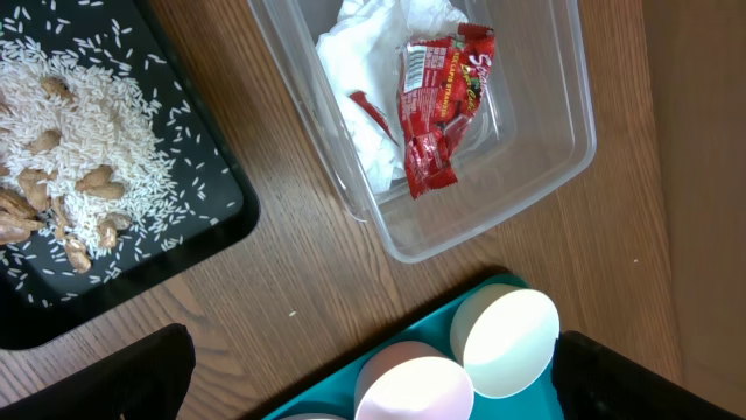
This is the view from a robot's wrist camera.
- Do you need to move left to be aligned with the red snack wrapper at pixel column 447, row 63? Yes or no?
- No
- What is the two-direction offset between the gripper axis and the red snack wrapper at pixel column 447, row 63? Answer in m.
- To line the gripper up with the red snack wrapper at pixel column 447, row 63 in its own frame, it should move 0.052 m right and 0.048 m up.
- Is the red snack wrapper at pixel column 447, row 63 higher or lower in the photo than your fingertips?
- In the photo, the red snack wrapper at pixel column 447, row 63 appears higher than the fingertips.
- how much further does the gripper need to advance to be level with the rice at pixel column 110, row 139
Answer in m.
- About 0.179 m along the axis.
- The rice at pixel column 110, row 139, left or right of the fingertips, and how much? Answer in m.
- That's 0.179 m left.
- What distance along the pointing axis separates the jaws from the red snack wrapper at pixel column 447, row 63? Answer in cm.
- The red snack wrapper at pixel column 447, row 63 is 21.9 cm ahead.
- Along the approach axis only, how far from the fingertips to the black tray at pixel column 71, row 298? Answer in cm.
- The black tray at pixel column 71, row 298 is 14.8 cm ahead.
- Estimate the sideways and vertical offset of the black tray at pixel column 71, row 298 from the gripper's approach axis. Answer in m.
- To center the black tray at pixel column 71, row 298 on the tool axis, the gripper moves 0.222 m left and 0.106 m down.
